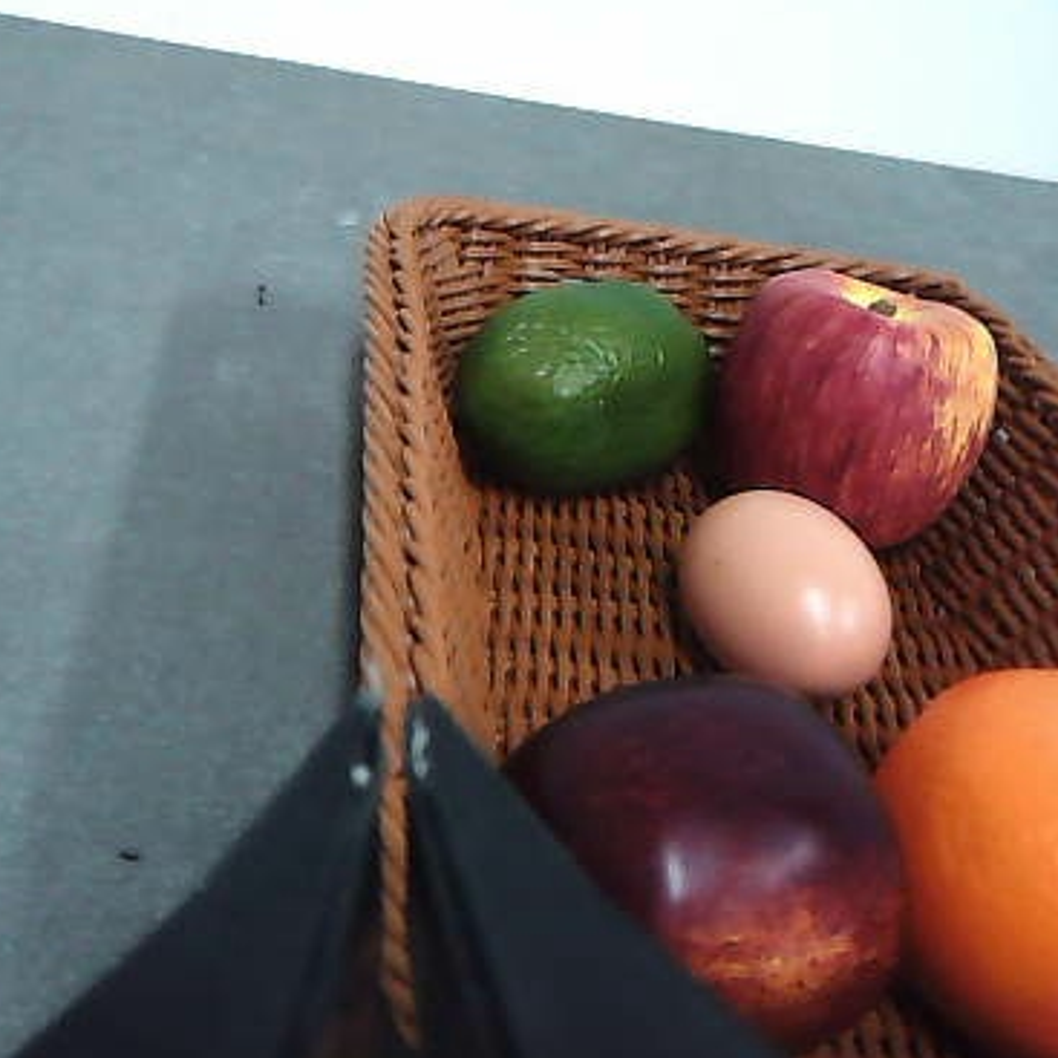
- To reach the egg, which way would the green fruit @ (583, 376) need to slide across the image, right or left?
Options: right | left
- right
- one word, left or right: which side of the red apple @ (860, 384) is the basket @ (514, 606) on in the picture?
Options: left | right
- left
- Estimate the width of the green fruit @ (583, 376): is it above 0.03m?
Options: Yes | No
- Yes
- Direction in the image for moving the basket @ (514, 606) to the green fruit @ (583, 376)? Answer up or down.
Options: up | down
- up
